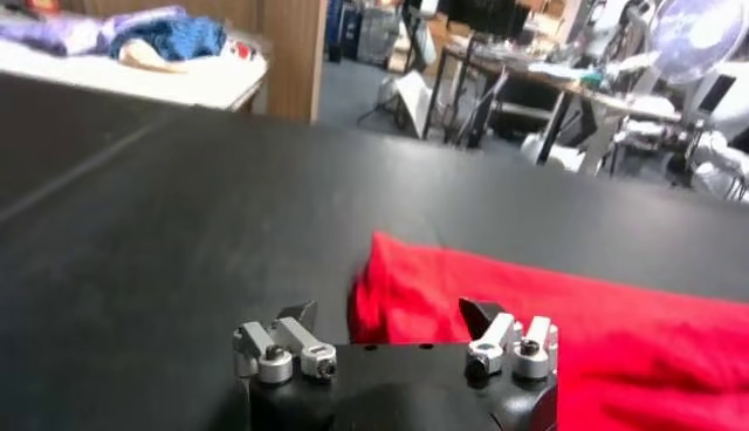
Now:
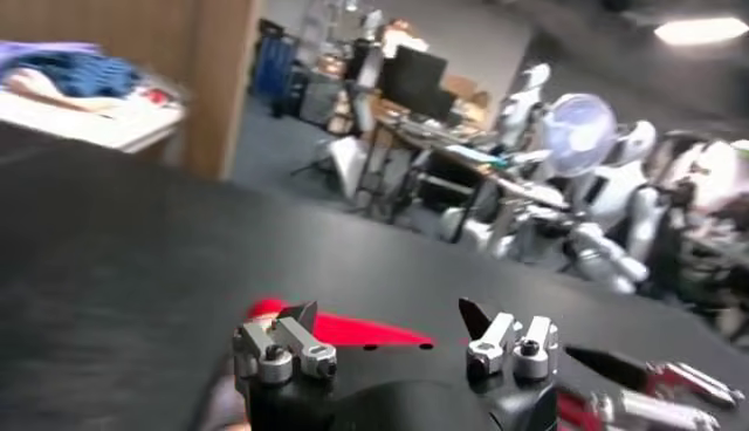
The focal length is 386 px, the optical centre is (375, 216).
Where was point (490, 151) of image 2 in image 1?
[575, 66]
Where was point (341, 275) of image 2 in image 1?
[477, 210]
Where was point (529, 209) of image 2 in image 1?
[628, 126]
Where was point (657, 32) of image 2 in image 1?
out of view
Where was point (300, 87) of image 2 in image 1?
[353, 26]
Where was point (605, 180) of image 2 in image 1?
[732, 81]
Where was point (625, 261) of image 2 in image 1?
out of view
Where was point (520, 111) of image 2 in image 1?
[610, 13]
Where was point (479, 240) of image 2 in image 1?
[563, 168]
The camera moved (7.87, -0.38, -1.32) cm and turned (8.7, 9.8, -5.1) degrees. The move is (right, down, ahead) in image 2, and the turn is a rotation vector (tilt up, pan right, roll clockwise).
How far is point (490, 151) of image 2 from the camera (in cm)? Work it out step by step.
Match in image 1: (575, 66)
Lens distortion: small
With the camera's turn undone = (575, 66) rotated by (-8.7, -9.8, 5.1) degrees = (500, 151)
Disparity in x = 500 - 490 = 10 px
Pixels from centre = 500 - 375 = 125 px
Depth = (focal length · move right - pixels from centre · move ahead) / disparity = (386 · 7.87 - 125 · (-1.32)) / 10 = (3037.82 - (-165)) / 10 = 3202.82 / 10 = 320.3 cm
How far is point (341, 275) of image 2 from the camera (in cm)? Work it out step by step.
Match in image 1: (477, 210)
Lens distortion: small
With the camera's turn undone = (477, 210) rotated by (-8.7, -9.8, 5.1) degrees = (407, 274)
Disparity in x = 407 - 341 = 66 px
Pixels from centre = 407 - 375 = 32 px
Depth = (focal length · move right - pixels from centre · move ahead) / disparity = (386 · 7.87 - 32 · (-1.32)) / 66 = (3037.82 - (-42.24)) / 66 = 3080.06 / 66 = 46.7 cm
